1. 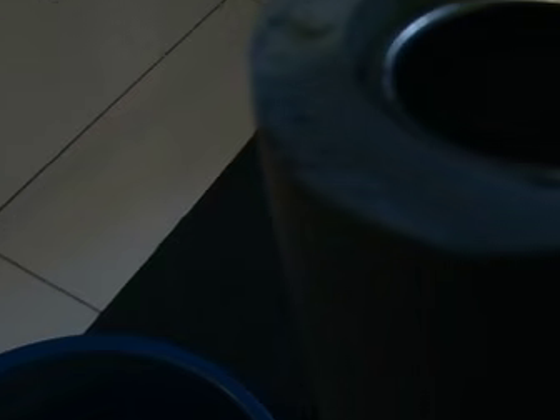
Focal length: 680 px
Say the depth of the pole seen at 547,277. The camera is 38 millimetres from the pole seen at 547,277.
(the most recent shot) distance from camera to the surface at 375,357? 45 millimetres, roughly.
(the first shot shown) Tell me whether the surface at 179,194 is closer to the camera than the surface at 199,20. yes
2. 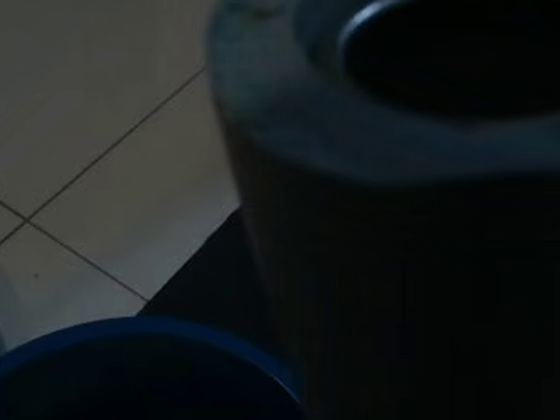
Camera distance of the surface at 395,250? The camera is 36 millimetres from the surface at 395,250.
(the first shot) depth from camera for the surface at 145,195 The depth is 902 millimetres.
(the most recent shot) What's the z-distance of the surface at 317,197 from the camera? Looks like 36 millimetres.
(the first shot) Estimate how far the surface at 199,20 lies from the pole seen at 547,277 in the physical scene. Approximately 1078 millimetres.
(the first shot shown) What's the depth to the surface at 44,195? About 888 millimetres from the camera.
